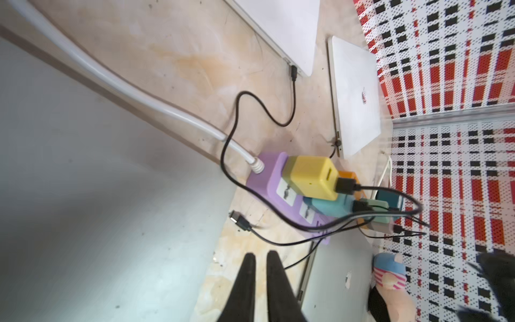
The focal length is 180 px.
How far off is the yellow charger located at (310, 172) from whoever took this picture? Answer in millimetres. 165
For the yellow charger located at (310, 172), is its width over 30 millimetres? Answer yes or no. yes
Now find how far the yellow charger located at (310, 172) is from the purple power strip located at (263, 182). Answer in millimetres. 45
